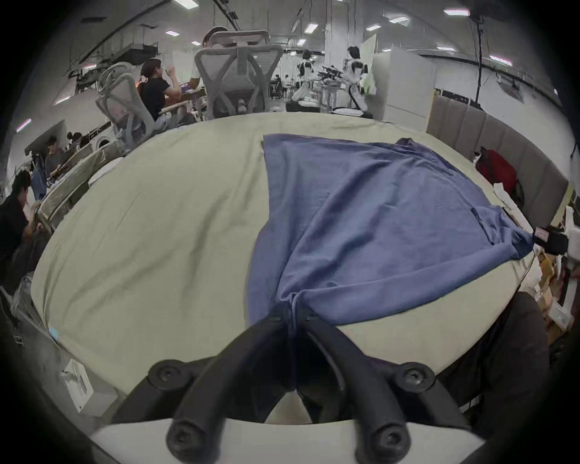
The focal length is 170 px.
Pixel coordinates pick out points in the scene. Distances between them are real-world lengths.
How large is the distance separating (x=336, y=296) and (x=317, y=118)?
80.9 centimetres

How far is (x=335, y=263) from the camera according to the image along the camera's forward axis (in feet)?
0.550

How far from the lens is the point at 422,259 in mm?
168

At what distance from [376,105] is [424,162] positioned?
3.349 metres

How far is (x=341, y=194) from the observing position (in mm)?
225

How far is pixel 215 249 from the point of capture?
0.178 metres

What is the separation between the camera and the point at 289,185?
0.252m

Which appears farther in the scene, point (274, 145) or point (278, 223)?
point (274, 145)

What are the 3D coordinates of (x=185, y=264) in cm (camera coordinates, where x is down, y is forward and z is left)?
(3.4, 16.2, 11.3)

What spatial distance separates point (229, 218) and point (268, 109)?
1251mm

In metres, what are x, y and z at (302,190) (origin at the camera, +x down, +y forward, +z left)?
(-0.063, 0.251, -0.017)

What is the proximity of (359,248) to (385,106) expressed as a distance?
3.368m

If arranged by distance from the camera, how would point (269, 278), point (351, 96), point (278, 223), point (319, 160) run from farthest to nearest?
1. point (351, 96)
2. point (319, 160)
3. point (278, 223)
4. point (269, 278)

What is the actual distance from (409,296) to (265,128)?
0.606 m

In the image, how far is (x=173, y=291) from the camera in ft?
0.464

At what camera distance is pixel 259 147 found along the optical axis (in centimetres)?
38.0

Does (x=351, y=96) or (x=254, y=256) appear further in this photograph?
(x=351, y=96)

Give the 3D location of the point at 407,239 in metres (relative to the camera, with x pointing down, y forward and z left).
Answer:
(0.009, 0.189, -0.151)

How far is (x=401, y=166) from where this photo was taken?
12.14 inches

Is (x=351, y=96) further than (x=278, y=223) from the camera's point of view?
Yes

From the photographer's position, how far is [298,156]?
327mm

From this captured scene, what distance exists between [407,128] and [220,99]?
1.273 metres

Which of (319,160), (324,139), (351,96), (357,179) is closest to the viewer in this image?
(357,179)
